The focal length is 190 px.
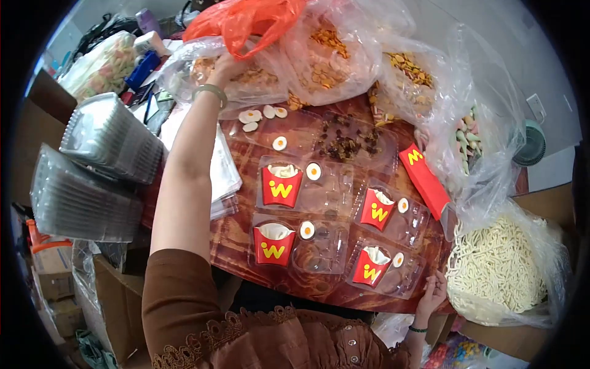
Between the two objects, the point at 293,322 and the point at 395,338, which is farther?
the point at 395,338

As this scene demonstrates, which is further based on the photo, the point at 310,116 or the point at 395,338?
the point at 395,338

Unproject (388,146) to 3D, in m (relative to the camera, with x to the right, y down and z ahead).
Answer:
(0.226, -0.105, 0.432)

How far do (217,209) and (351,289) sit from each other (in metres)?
0.348

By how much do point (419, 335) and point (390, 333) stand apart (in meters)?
0.400

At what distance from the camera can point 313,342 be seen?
0.176m

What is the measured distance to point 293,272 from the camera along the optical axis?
0.372 m

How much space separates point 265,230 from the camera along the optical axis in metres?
0.367

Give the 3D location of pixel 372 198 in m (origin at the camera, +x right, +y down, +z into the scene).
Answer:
(0.154, 0.020, 0.375)

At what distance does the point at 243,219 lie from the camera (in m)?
0.380

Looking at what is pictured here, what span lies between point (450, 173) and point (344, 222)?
30.8 centimetres

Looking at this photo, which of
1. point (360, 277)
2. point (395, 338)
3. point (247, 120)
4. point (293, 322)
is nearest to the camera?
point (293, 322)

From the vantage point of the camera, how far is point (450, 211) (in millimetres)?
408

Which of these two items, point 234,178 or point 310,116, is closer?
point 234,178

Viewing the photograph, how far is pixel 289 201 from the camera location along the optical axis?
0.380 metres

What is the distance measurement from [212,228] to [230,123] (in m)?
0.248

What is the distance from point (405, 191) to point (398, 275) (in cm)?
20.8

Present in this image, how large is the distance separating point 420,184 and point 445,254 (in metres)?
0.238

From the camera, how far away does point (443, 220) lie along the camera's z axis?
0.409 meters

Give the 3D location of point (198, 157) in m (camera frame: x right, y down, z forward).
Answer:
(-0.142, -0.043, 0.235)

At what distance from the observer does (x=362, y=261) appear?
0.359m

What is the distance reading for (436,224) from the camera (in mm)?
410

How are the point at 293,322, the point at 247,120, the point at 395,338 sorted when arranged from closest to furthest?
the point at 293,322, the point at 247,120, the point at 395,338
